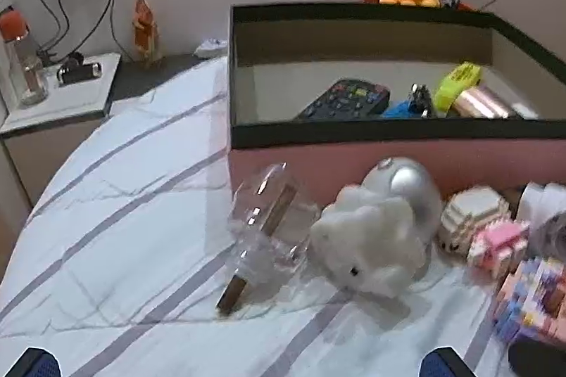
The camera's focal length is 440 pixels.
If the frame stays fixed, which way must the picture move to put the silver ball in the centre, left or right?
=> left
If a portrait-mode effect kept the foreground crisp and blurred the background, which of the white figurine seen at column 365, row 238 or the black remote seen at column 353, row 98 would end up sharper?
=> the white figurine
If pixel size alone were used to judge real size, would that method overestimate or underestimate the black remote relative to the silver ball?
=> underestimate
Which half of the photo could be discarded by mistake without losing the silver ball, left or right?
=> left
